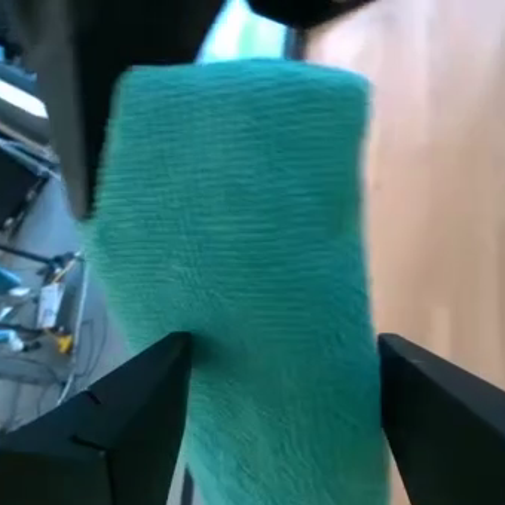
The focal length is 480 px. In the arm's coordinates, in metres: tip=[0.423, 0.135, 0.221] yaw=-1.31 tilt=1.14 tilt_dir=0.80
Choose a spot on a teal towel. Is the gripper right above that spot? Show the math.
Teal towel: pixel (225, 229)
Spot straight below the gripper: (288, 355)
Offset right in the image ≈ 0.008 m, after correcting for the viewing angle (in raw pixels, the point is left of the landing spot)
Offset up in the image ≈ 0.020 m
Image right, in the arm's axes = (cos(yaw), sin(yaw)) = (cos(-1.31), sin(-1.31)) = (0.258, -0.966)
Image up, in the arm's axes = (-sin(yaw), cos(yaw)) = (0.966, 0.258)
Move = offset right × image right + offset up × image up = 0.008 × (0.258, -0.966) + 0.020 × (0.966, 0.258) = (0.021, -0.003) m
New position = tip + move = (0.423, 0.135) + (0.021, -0.003) = (0.444, 0.132) m
Distance to move = √(0.021² + (-0.003)²) = 0.021 m
Lined up (within 0.02 m)? 0.021 ≥ 0.02, so no
